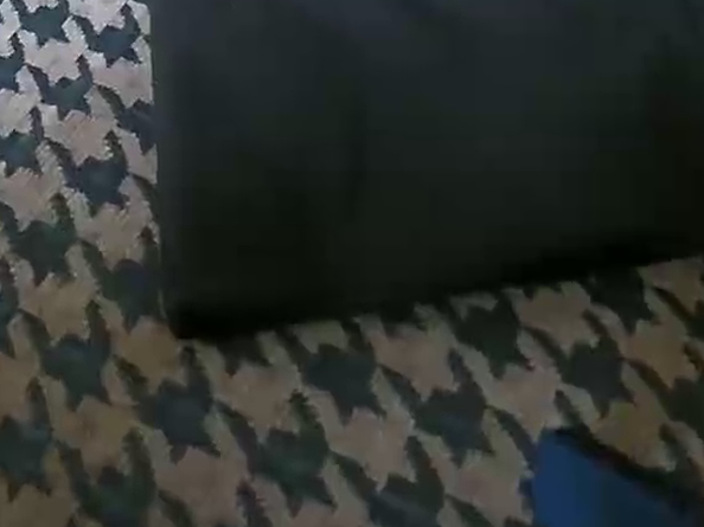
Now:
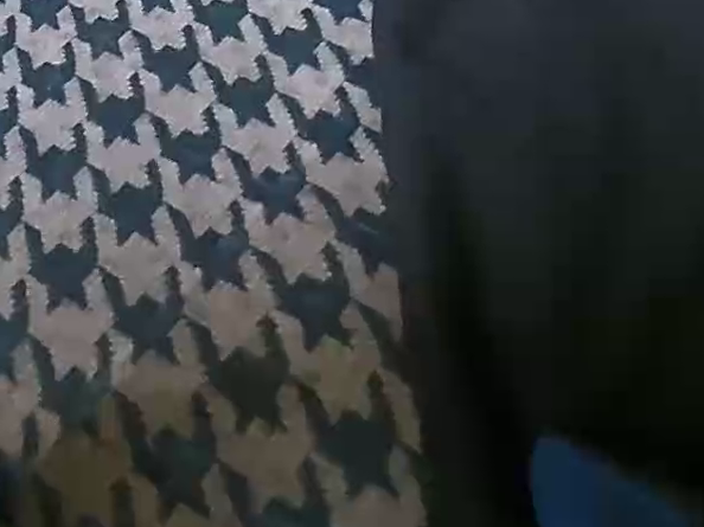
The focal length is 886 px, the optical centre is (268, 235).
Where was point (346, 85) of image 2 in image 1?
[132, 4]
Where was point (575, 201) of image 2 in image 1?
[313, 74]
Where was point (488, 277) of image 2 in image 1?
[236, 141]
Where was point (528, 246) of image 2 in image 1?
[270, 113]
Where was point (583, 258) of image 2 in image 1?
[319, 119]
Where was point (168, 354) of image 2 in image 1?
out of view
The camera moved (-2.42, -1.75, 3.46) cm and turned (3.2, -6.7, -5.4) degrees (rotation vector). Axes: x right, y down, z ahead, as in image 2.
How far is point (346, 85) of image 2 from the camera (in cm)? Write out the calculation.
Same point in image 1: (132, 4)
Lens distortion: too large to triangulate
Estimated depth ≈ 21.4 cm
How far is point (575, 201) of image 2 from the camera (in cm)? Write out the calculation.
Same point in image 1: (313, 74)
Lens distortion: too large to triangulate
Estimated depth ≈ 17.0 cm
